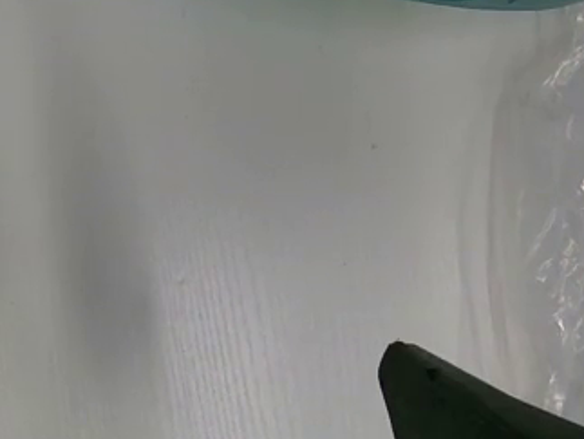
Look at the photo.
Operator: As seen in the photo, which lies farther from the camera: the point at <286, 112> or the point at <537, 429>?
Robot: The point at <286, 112>
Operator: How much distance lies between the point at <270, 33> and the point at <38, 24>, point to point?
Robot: 4.2 in
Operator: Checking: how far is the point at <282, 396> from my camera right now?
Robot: 13.0 in
